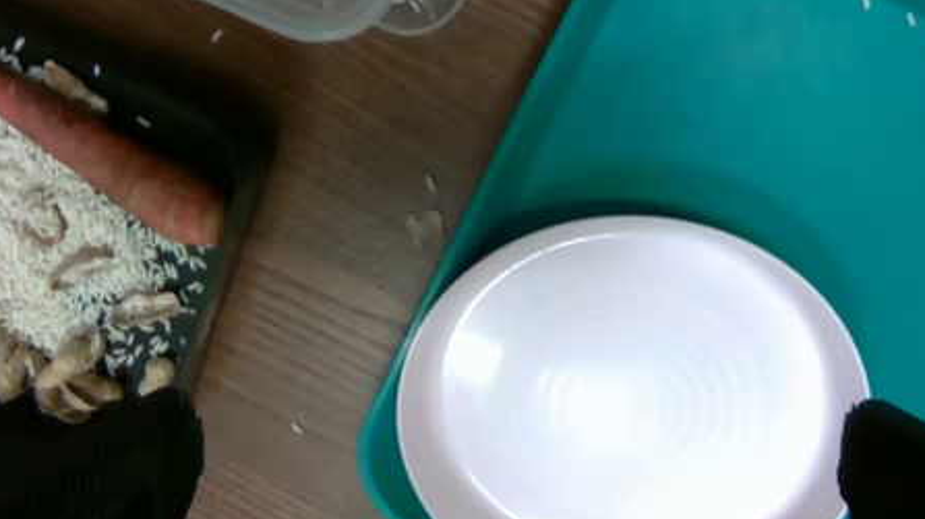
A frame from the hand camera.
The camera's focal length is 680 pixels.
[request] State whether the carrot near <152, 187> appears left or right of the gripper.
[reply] left
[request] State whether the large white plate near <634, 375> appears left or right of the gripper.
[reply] right
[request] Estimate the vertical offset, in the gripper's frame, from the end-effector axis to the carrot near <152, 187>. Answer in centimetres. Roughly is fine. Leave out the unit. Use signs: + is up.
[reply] -4
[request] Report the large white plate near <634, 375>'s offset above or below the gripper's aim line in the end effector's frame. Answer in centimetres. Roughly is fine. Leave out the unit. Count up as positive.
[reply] -12
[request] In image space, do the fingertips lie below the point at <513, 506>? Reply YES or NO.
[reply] NO
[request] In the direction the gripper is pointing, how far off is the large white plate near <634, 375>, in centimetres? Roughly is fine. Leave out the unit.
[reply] 15
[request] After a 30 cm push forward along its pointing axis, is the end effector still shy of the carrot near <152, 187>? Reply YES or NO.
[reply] NO
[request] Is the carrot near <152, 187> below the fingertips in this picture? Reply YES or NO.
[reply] NO
